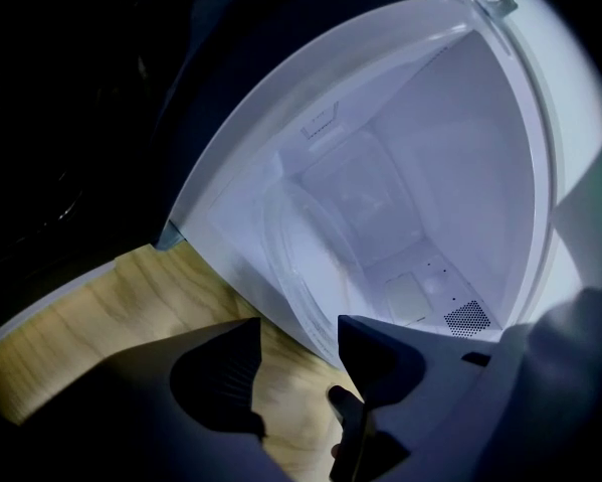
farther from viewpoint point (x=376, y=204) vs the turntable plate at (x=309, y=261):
point (x=376, y=204)
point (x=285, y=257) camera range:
129 millimeters
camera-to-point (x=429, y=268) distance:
239 millimeters
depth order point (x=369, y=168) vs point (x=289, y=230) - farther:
point (x=369, y=168)
